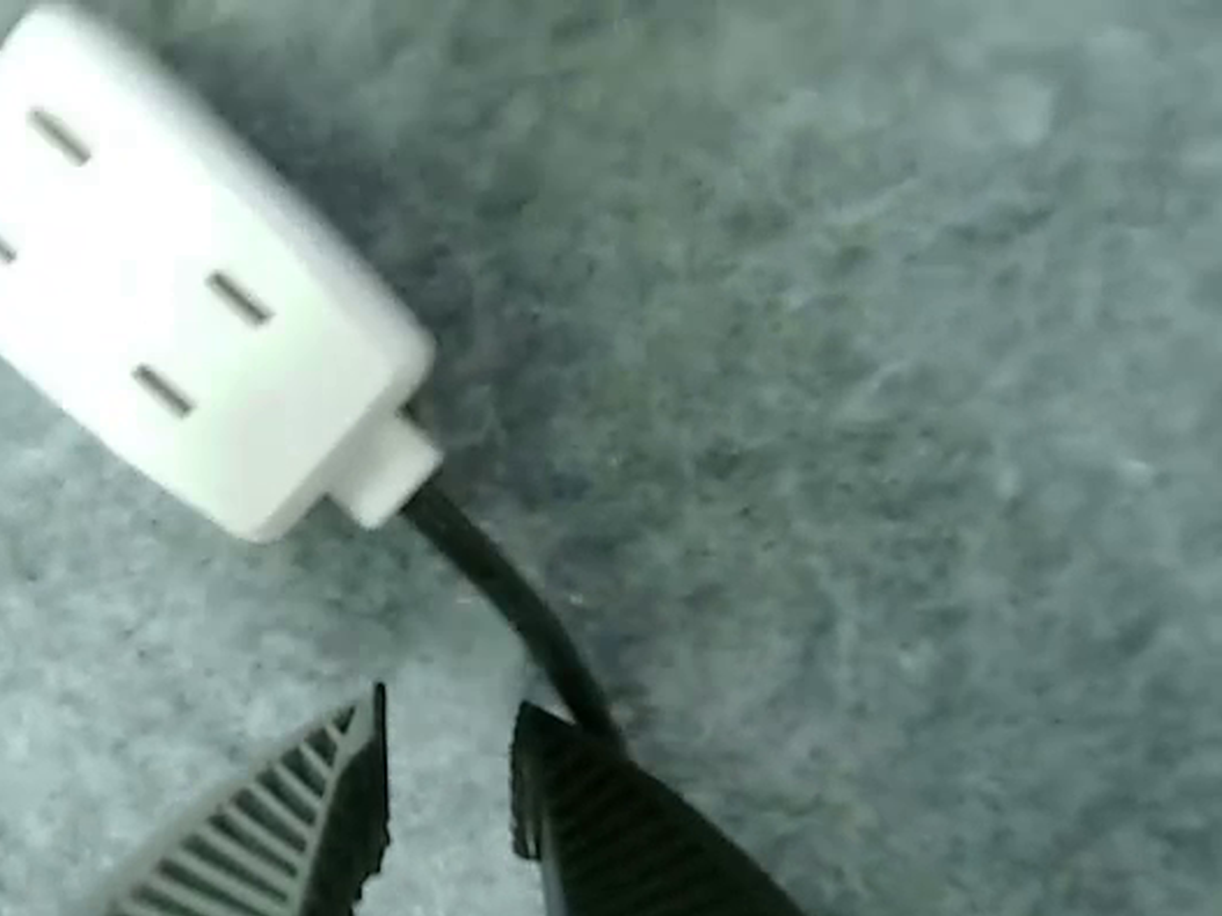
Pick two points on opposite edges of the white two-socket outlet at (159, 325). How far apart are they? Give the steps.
Real size ≈ 2.9 cm
Endpoints: (79, 420), (282, 181)
Size in the image = √((282 − 79)² + (420 − 181)²) = 314 px
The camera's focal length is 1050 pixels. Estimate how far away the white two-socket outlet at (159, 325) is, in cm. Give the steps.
Depth = focal length × real size ÷ size in the image = 1050 × 2.9 ÷ 314 = 9.7 cm
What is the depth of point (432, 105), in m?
0.104
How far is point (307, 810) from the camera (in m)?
0.101
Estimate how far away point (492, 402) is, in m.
0.112
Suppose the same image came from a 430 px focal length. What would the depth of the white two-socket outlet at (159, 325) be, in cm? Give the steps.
Depth = focal length × real size ÷ size in the image = 430 × 2.9 ÷ 314 = 4.0 cm
